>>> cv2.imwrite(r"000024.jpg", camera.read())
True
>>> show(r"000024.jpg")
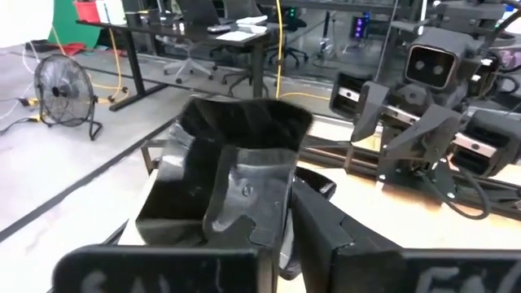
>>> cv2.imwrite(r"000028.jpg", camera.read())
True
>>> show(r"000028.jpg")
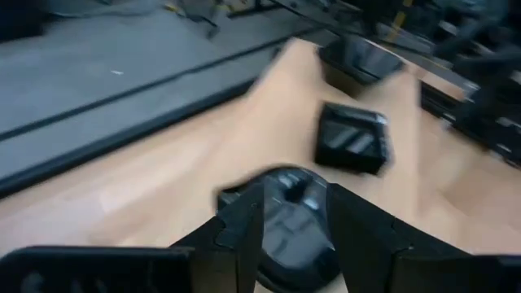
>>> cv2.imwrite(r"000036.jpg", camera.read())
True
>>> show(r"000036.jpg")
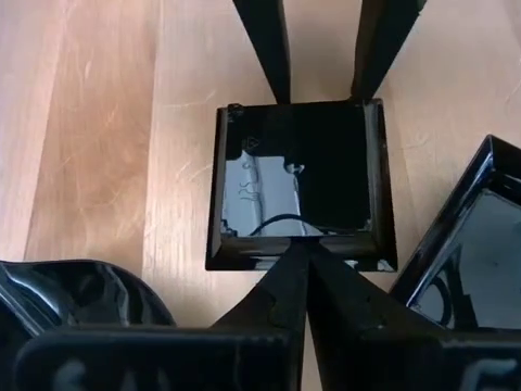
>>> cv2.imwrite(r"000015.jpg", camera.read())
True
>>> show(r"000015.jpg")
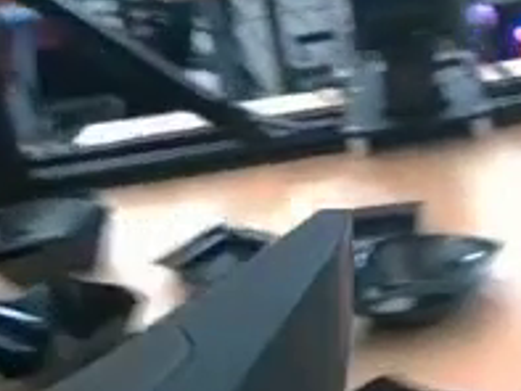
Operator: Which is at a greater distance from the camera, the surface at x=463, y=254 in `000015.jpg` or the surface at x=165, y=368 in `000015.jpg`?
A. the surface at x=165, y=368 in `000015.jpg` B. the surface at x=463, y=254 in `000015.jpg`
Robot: B. the surface at x=463, y=254 in `000015.jpg`
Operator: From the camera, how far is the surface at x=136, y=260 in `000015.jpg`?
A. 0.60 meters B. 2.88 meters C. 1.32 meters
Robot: A. 0.60 meters
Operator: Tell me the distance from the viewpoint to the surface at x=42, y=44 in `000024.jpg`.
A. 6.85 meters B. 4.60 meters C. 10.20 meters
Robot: B. 4.60 meters
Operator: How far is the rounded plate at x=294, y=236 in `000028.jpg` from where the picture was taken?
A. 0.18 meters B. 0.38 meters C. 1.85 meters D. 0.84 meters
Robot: A. 0.18 meters
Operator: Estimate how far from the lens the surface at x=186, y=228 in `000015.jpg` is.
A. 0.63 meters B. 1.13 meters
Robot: A. 0.63 meters
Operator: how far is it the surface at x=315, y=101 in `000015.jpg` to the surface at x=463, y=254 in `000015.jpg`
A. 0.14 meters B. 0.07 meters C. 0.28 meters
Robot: C. 0.28 meters
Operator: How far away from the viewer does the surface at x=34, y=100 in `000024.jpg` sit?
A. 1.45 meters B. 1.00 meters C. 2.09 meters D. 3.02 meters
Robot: D. 3.02 meters
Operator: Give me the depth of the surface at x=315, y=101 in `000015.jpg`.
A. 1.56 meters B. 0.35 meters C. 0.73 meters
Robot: C. 0.73 meters
